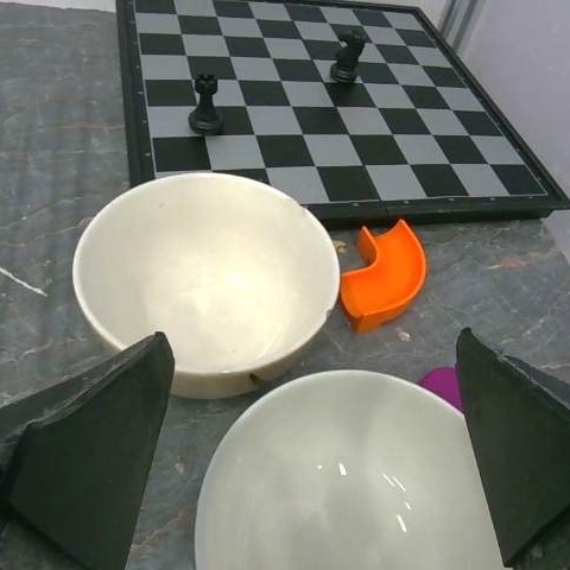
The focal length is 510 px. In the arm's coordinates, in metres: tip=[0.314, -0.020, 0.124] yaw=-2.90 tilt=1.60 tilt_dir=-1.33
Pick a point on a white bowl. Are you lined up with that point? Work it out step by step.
White bowl: pixel (207, 260)
Spot straight below the gripper: (280, 445)
Offset right in the image: about -0.043 m
Offset up in the image: about 0.109 m
Image right, in the arm's axes = (cos(yaw), sin(yaw)) = (cos(-2.90), sin(-2.90)) = (-0.971, -0.239)
Image up, in the arm's axes = (-sin(yaw), cos(yaw)) = (0.239, -0.971)
Move = offset right * image right + offset up * image up = -0.043 * (-0.971, -0.239) + 0.109 * (0.239, -0.971) = (0.068, -0.096) m
Goal = tip + move = (0.314, -0.020) + (0.068, -0.096) = (0.382, -0.116) m
Length of the move = sqrt(0.068^2 + (-0.096)^2) = 0.118 m
Lined up (within 0.02 m)? 0.118 >= 0.02, so no
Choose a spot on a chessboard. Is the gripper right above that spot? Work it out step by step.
Chessboard: pixel (388, 147)
Spot straight below the gripper: (280, 445)
Offset right in the image: about 0.073 m
Offset up in the image: about 0.245 m
Image right, in the arm's axes = (cos(yaw), sin(yaw)) = (cos(-2.90), sin(-2.90)) = (-0.971, -0.239)
Image up, in the arm's axes = (-sin(yaw), cos(yaw)) = (0.239, -0.971)
Move = offset right * image right + offset up * image up = 0.073 * (-0.971, -0.239) + 0.245 * (0.239, -0.971) = (-0.012, -0.255) m
Goal = tip + move = (0.314, -0.020) + (-0.012, -0.255) = (0.302, -0.275) m
Length of the move = sqrt((-0.012)^2 + (-0.255)^2) = 0.255 m
Lined up (within 0.02 m)? 0.255 >= 0.02, so no
